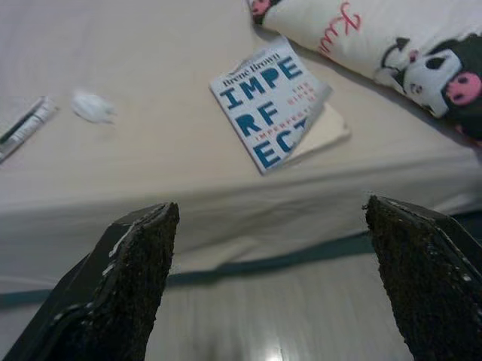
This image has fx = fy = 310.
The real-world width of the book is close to 16 cm.
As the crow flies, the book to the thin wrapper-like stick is 43 cm.
